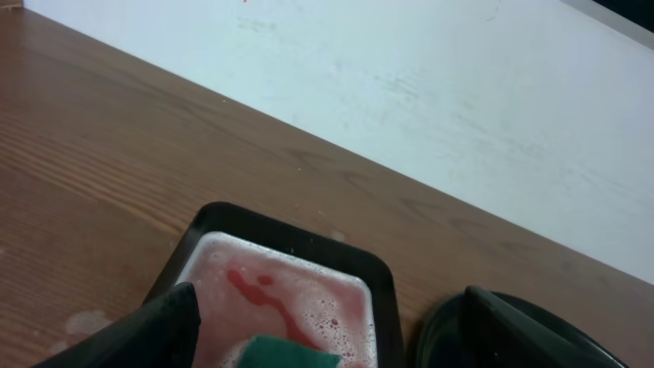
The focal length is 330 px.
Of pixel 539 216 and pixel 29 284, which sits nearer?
pixel 29 284

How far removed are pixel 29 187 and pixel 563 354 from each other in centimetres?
36.7

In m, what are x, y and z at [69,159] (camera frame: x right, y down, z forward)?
(-0.251, -0.024, 0.318)

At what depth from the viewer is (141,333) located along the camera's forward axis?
0.223 feet

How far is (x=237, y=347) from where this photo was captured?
0.239m

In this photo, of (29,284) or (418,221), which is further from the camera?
(418,221)

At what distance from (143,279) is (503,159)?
1.976 feet

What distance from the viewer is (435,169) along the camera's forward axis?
62.6 centimetres

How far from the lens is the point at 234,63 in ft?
1.740

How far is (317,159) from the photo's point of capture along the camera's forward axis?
0.528 m

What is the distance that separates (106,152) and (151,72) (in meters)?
0.233

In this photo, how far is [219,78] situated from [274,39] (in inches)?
4.45

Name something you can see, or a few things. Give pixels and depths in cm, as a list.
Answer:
- green sponge (291, 352): 22.8 cm

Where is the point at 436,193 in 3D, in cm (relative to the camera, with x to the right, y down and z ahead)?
(20.3, 1.7, 62.9)

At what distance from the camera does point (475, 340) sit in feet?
0.284

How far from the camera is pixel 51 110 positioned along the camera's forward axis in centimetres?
36.1

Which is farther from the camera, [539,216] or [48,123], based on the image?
[539,216]

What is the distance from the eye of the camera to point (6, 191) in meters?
0.265
